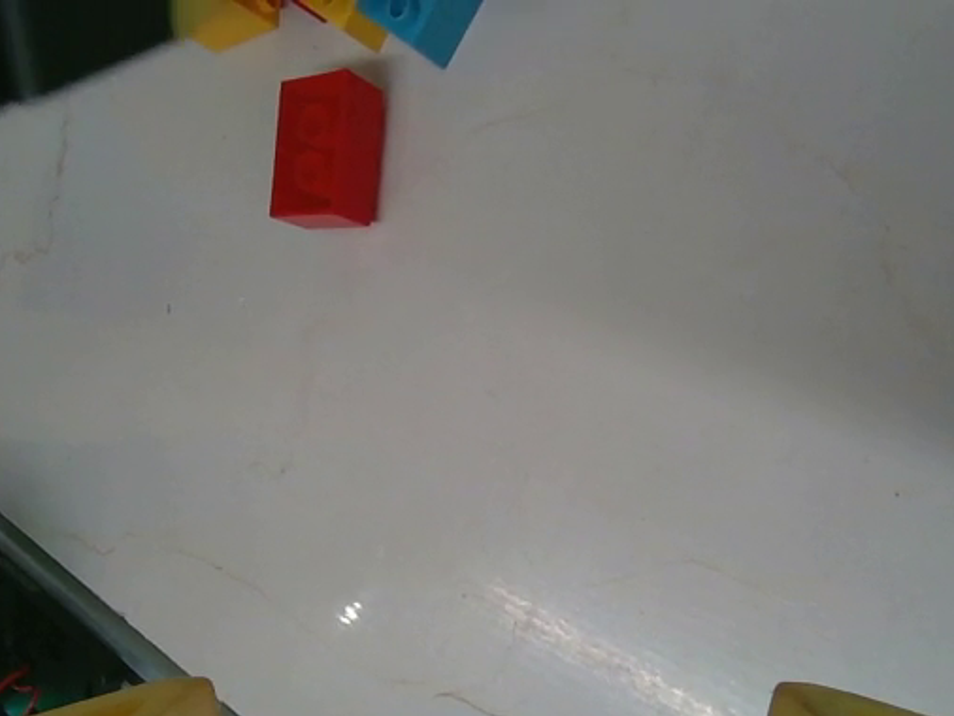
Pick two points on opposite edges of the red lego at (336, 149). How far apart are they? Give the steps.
True size ≈ 3.6 cm
Edge pixels: (277, 144), (380, 153)
Size in pixels = √((380 - 277)² + (153 - 144)²) = 103 px
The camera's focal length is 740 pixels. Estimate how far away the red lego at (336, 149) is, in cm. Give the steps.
Distance = focal length · true size / size in pixels = 740 · 3.6 / 103 = 25.9 cm
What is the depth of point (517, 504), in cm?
23.8
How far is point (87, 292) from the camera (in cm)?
36.9
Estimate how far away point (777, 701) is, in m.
0.091
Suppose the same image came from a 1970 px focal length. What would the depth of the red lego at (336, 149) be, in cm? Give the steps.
Distance = focal length · true size / size in pixels = 1970 · 3.6 / 103 = 68.9 cm
